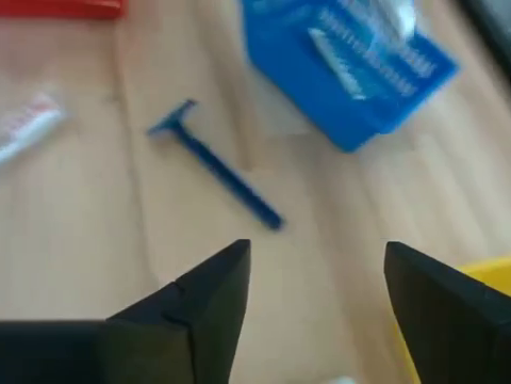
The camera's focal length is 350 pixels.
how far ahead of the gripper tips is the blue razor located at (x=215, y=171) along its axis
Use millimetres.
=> 136 millimetres
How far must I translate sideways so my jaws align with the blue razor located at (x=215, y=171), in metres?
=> 0.065 metres left
